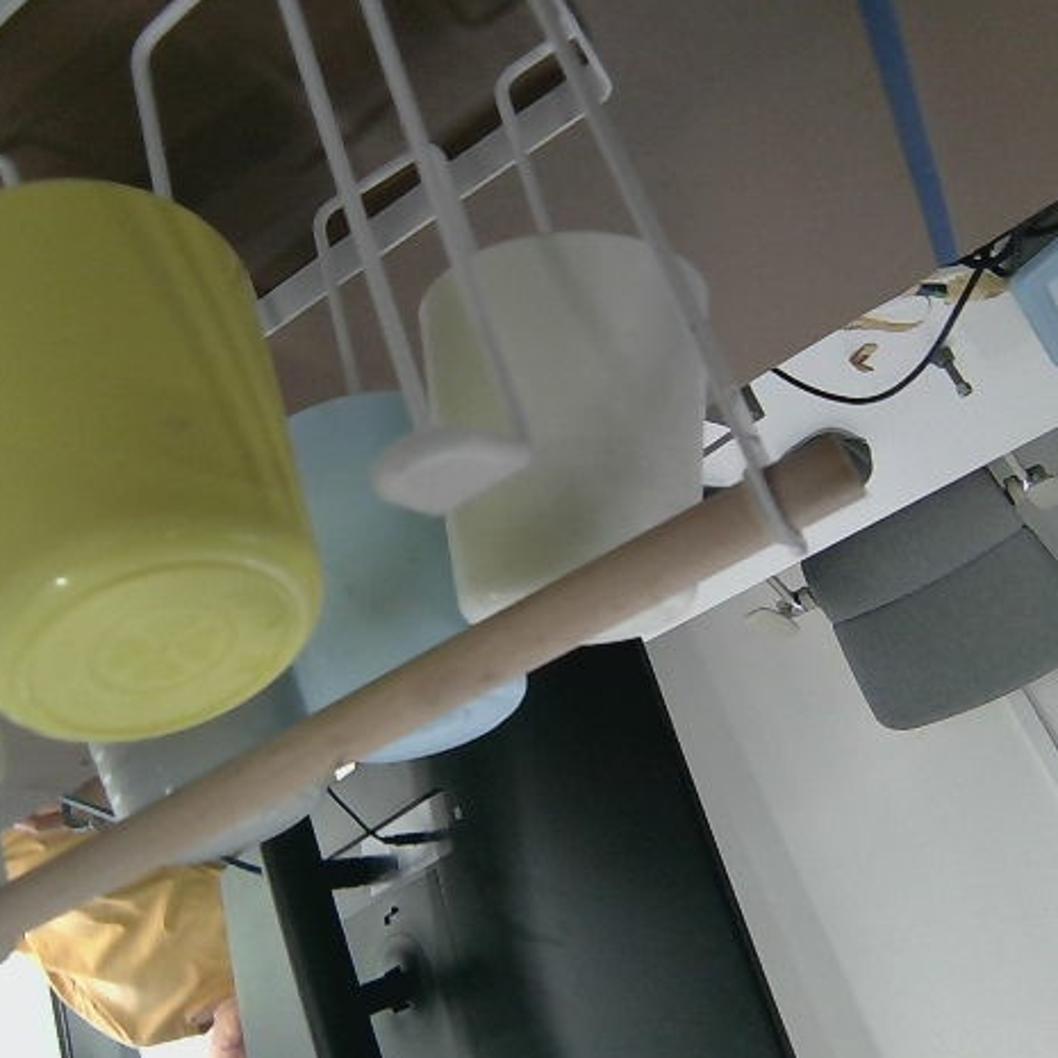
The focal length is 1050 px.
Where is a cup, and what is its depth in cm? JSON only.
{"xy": [71, 369], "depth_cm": 16.7}
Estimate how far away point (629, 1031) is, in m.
0.600
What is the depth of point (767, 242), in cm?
42.6
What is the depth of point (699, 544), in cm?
18.9
